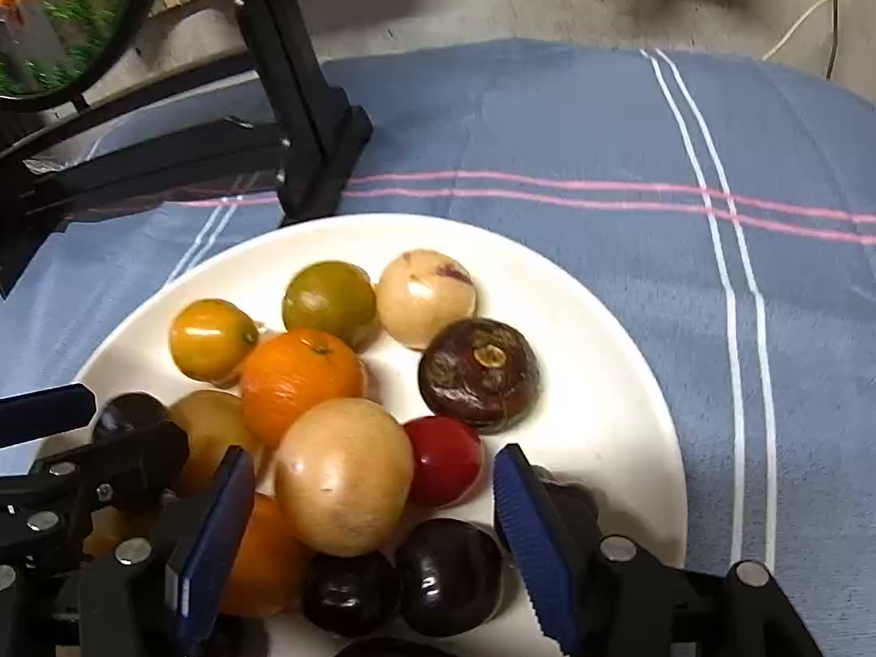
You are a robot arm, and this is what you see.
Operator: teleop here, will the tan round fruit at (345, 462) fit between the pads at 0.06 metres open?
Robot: Yes
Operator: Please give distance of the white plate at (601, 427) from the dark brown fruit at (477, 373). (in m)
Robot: 0.045 metres
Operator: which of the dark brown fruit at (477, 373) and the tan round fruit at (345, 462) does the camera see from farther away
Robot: The dark brown fruit
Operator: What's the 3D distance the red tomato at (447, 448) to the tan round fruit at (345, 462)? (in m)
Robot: 0.036 metres
